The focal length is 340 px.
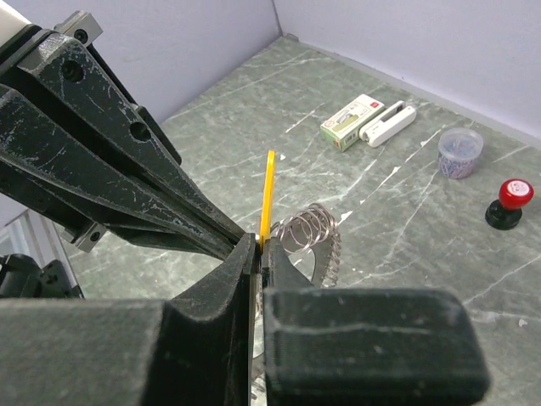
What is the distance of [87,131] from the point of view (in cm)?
13.7

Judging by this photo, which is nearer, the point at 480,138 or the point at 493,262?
the point at 493,262

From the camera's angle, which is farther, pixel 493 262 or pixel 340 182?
pixel 340 182

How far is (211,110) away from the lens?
2.562 feet

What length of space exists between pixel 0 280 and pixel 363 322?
0.579 metres

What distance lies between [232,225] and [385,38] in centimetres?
63.9

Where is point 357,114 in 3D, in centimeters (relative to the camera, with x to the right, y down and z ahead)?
(15.9, -16.1, 60.2)

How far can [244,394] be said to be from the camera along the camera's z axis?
0.079 metres

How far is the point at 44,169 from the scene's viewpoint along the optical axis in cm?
12.6

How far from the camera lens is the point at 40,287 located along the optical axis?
0.545 m

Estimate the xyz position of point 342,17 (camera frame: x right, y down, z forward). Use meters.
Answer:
(0.153, -0.393, 0.698)

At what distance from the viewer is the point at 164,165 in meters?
0.151

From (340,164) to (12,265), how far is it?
0.530m

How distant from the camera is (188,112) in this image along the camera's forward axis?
31.47 inches

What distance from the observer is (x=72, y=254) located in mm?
650

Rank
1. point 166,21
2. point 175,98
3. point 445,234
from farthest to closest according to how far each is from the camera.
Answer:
point 175,98 → point 166,21 → point 445,234

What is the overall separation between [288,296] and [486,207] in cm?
54.8

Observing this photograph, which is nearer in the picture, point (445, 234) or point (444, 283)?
point (444, 283)

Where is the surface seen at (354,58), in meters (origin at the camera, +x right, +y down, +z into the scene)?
(0.192, -0.330, 0.752)

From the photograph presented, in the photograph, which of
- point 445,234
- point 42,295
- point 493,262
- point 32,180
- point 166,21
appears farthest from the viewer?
point 166,21

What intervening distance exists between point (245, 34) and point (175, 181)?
0.809 metres

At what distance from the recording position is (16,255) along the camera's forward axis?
0.492m

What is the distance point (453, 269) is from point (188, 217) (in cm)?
42.0
